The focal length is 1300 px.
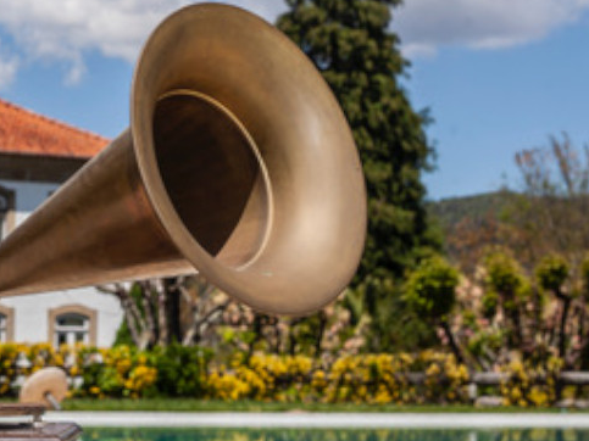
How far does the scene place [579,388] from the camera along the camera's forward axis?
17500mm

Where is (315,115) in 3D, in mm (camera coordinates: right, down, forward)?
(59, -310, 3862)

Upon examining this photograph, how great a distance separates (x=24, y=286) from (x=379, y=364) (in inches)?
531

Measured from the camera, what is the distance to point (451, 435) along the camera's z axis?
12.9 m

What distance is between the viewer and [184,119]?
150 inches

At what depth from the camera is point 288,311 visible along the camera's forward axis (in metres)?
3.33

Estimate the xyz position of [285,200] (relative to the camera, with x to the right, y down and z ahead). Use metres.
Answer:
(-0.03, -0.06, 3.85)

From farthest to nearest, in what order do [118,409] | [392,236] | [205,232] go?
[392,236]
[118,409]
[205,232]

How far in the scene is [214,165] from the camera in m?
3.89

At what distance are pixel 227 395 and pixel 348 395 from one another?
63.0 inches

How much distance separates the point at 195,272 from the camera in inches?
126

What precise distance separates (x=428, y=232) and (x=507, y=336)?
45.5ft

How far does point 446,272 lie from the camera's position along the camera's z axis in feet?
54.8

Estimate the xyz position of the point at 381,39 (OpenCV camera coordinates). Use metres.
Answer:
(2.02, -4.28, 31.27)

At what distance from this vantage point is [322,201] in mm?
3830

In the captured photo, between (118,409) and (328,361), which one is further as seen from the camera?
(328,361)

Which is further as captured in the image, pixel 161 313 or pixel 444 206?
pixel 444 206

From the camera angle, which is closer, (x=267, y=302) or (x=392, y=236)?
(x=267, y=302)

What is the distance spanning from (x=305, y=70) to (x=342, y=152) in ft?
0.88

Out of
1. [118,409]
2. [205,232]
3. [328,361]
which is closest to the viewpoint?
[205,232]

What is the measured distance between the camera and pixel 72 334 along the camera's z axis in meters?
24.3

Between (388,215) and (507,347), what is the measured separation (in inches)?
484

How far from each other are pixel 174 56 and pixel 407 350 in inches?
686
